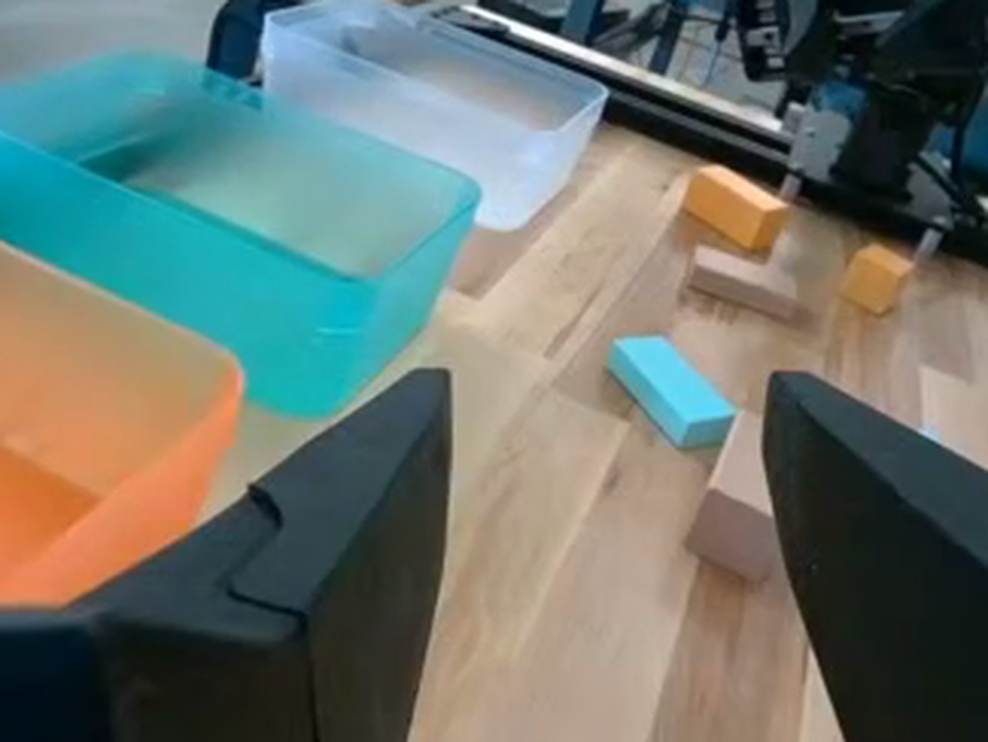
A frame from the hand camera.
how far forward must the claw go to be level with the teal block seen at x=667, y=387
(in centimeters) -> 29 cm
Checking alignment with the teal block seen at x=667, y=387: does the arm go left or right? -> right
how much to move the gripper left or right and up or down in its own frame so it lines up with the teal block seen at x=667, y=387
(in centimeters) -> 5 cm to the right and 15 cm down
